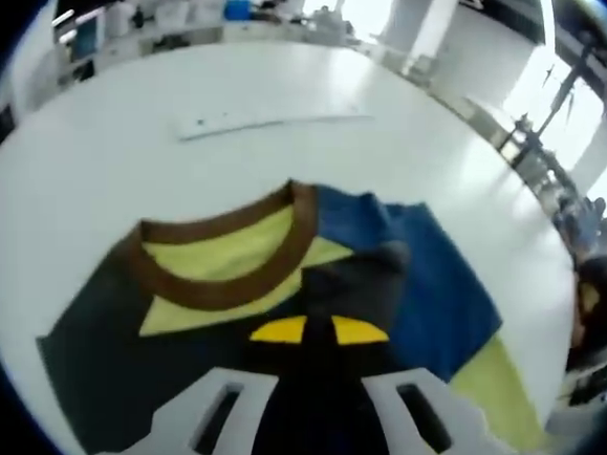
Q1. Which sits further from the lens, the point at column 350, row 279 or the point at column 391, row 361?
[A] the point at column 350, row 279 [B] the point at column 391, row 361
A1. A

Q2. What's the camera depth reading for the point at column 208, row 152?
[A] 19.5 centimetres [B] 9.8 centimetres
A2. A

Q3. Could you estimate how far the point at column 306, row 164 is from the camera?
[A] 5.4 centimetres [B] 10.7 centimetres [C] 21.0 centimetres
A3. C

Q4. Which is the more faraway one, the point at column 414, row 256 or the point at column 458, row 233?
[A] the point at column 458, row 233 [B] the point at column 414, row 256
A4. A

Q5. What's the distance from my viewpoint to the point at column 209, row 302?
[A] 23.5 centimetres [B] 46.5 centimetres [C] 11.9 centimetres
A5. C

